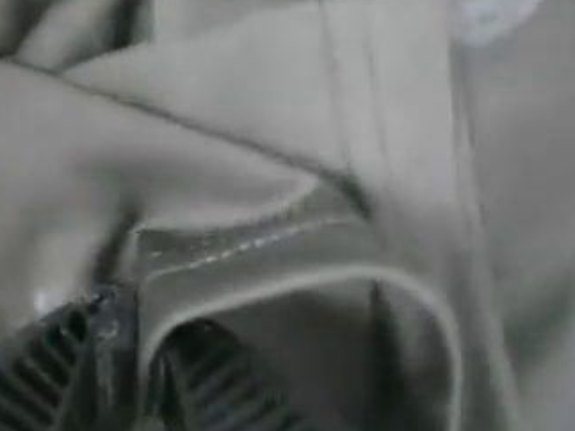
<question>How far from the camera would you say the olive shirt located at x=355, y=123 is? (in cm)</question>
<answer>13.9</answer>
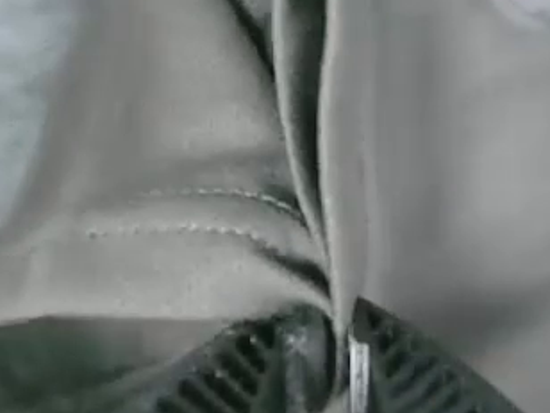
<question>How far from the camera would you say the spot at x=477, y=261 is? (in cm)</question>
<answer>16.8</answer>
